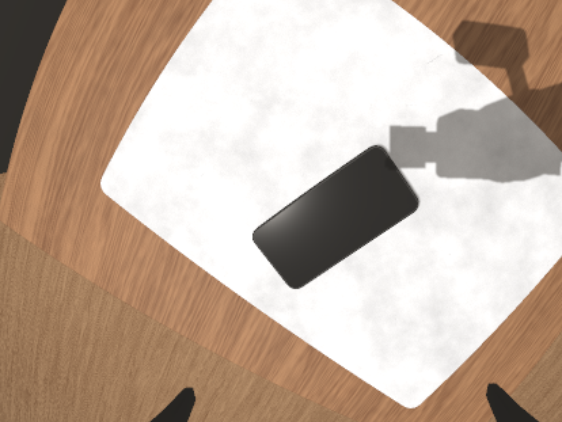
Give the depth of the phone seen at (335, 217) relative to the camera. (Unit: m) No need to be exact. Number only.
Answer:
0.39
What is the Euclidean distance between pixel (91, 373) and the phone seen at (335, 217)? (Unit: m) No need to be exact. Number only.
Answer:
1.64
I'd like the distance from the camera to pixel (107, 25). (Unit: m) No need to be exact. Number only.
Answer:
0.40
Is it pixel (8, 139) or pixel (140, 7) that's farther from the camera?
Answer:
pixel (8, 139)
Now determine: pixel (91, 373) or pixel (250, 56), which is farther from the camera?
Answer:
pixel (91, 373)
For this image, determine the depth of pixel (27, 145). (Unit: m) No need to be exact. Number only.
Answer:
0.44
